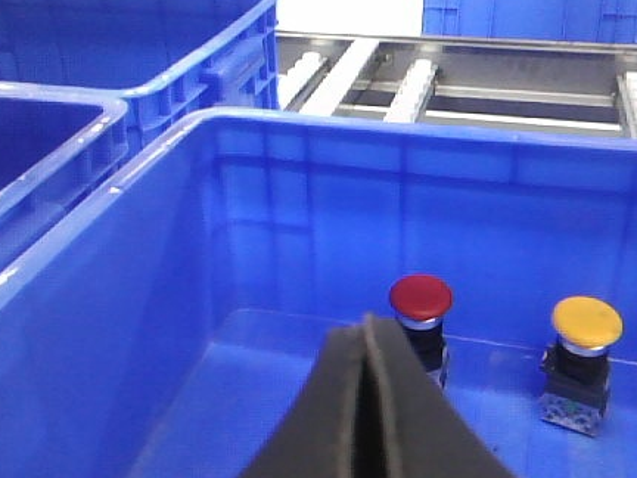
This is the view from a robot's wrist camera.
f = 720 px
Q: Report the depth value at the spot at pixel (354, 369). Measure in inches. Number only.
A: 3.9
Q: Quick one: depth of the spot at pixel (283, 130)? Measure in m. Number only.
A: 0.454
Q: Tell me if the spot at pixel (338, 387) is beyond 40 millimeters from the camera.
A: yes
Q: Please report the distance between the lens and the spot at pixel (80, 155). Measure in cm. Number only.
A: 43.2
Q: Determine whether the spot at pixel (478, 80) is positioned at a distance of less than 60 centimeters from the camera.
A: no
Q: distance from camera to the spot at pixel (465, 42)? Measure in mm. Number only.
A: 1025
